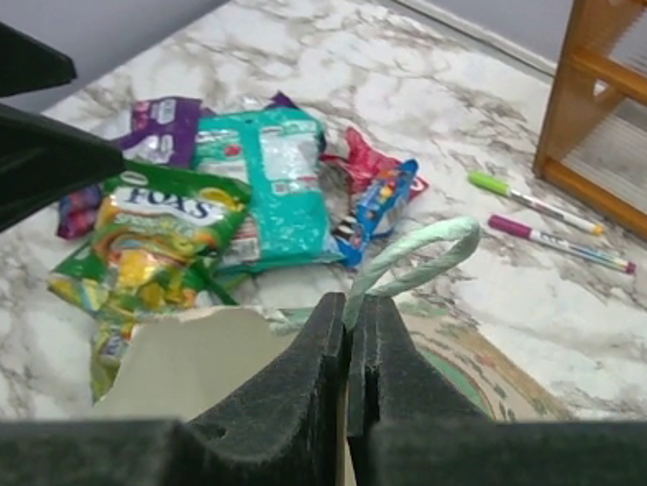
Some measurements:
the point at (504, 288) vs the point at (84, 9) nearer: The point at (504, 288).
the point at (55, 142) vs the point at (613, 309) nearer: The point at (55, 142).
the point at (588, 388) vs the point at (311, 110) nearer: The point at (588, 388).
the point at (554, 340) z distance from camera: 54.2 centimetres.
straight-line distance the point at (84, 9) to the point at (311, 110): 29.3 centimetres.
